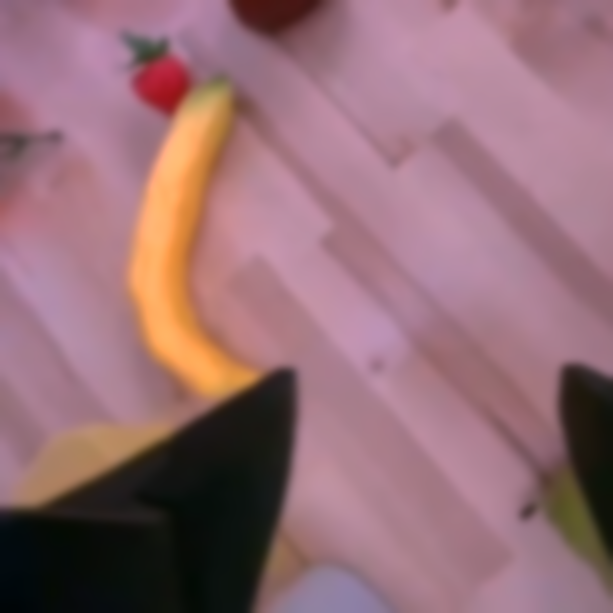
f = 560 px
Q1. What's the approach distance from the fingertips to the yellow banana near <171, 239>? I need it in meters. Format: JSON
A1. {"answer_m": 0.19}

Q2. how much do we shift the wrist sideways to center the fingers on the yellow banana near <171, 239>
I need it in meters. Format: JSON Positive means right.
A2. {"right_m": -0.13}

